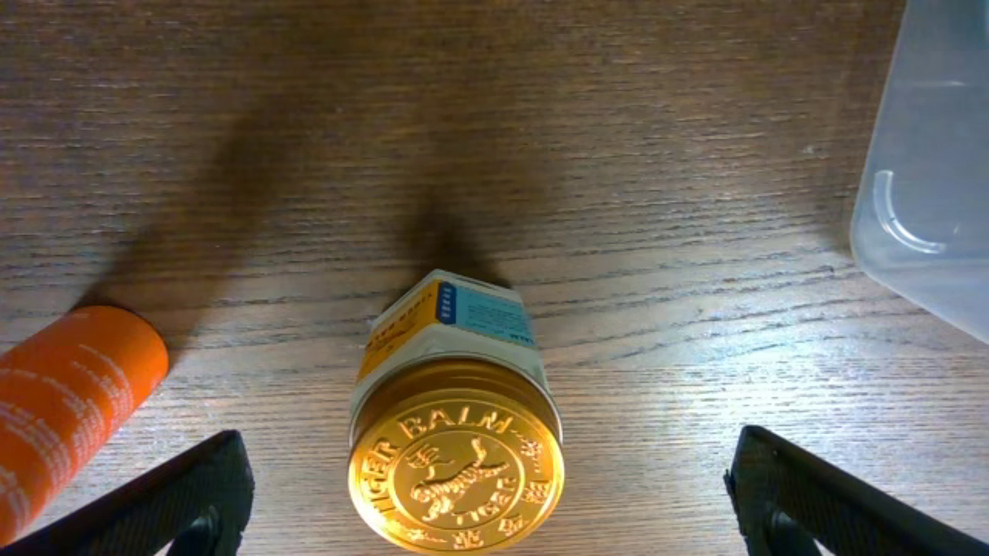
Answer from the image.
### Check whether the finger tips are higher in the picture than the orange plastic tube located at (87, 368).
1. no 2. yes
1. no

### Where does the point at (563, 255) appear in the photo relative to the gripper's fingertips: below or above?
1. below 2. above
2. above

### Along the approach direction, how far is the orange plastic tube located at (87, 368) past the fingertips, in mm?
17 millimetres.

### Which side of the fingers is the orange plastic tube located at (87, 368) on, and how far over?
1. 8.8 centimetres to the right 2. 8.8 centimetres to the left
2. 8.8 centimetres to the left

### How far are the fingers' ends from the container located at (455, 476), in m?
0.010 metres.

